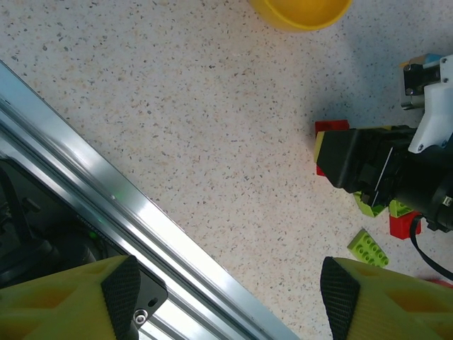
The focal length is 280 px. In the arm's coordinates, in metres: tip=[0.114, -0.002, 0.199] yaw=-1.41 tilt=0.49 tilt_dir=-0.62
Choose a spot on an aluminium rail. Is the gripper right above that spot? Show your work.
Aluminium rail: at (127, 212)
Spot straight below the gripper: (162, 180)
Gap right in the picture ≈ -0.034 m
Gap up in the picture ≈ -0.031 m
Picture right, in the arm's axes = (cos(yaw), sin(yaw)) = (cos(-1.41), sin(-1.41)) = (0.160, -0.987)
Picture up, in the arm's axes = (-sin(yaw), cos(yaw)) = (0.987, 0.160)
Move = gap right × picture right + gap up × picture up = -0.034 × (0.160, -0.987) + (-0.031) × (0.987, 0.160) = (-0.036, 0.029) m
Goal = tip + move = (0.114, -0.002) + (-0.036, 0.029) = (0.078, 0.027) m
Distance to move = √((-0.036)² + 0.029²) = 0.046 m
Lined up (within 0.02 m)? 0.046 ≥ 0.02, so no
